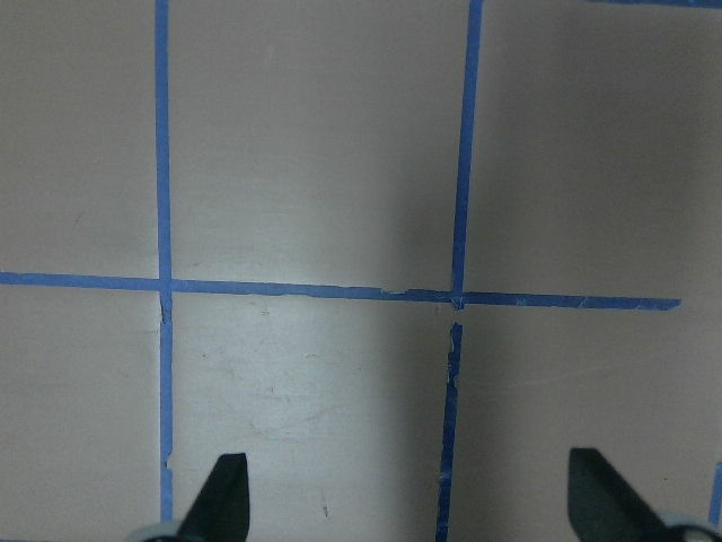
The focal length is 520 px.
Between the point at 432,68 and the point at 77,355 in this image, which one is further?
the point at 77,355

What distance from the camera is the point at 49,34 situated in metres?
0.407

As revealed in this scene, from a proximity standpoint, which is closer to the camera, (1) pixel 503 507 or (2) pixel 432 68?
(2) pixel 432 68

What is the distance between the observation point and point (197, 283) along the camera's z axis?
434 millimetres

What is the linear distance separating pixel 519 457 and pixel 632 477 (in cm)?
10.2

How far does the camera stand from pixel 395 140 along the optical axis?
1.376 feet

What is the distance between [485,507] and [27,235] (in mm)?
452

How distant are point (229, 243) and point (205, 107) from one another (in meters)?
0.109

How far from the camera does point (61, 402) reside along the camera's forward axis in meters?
0.447

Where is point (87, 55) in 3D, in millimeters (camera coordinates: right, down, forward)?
(-217, -170, 409)

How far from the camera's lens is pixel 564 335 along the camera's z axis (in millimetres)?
442

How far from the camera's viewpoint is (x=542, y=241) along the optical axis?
0.431 meters

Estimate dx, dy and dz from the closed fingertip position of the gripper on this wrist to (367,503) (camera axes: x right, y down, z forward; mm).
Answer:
(-10, 145, 300)

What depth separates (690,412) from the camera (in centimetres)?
45.1

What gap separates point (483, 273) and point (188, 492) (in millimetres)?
318

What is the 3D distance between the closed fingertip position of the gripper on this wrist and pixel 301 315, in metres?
0.286

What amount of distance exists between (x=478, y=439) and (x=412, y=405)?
0.216 feet

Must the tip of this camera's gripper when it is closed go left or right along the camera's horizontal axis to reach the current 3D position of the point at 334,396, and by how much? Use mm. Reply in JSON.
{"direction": "left", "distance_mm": 38}

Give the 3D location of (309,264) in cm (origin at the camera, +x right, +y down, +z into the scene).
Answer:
(-4.5, -0.7, 43.2)

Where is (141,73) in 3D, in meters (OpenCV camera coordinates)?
(-0.175, -0.157, 0.411)

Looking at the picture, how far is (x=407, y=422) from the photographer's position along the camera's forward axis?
451 millimetres

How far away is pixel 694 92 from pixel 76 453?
1.956 ft

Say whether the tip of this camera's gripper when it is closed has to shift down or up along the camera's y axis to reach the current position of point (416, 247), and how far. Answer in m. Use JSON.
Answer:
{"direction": "up", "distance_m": 0.078}

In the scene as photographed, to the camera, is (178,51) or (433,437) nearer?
(178,51)

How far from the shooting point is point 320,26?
0.407 meters
